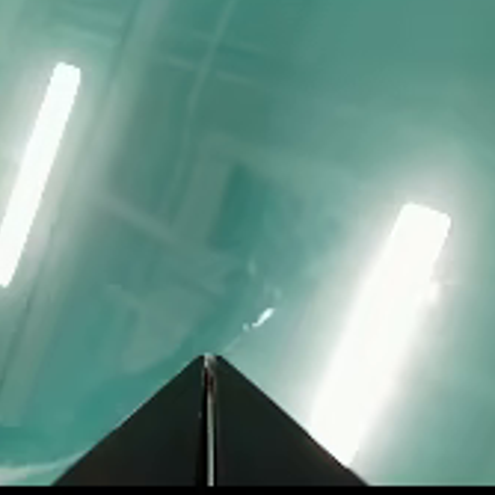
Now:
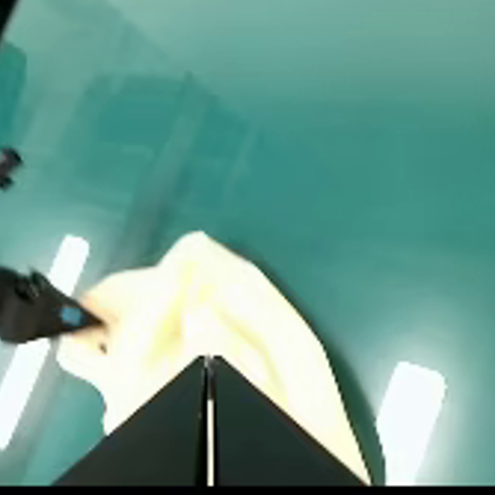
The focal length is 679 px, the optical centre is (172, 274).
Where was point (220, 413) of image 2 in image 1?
on the gripper
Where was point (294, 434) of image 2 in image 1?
on the gripper
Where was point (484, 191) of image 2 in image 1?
out of view
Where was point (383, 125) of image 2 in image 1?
out of view
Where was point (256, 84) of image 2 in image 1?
out of view
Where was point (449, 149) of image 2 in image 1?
out of view
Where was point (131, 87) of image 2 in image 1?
out of view
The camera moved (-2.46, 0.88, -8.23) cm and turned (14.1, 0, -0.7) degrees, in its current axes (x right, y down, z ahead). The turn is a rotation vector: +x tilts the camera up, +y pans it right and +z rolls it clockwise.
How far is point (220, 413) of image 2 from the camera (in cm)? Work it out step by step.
In image 1: it moves with the camera, so can't triangulate
Estimated depth ≈ 13.6 cm
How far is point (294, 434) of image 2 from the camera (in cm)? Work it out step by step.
In image 1: it moves with the camera, so can't triangulate
Estimated depth ≈ 12.4 cm
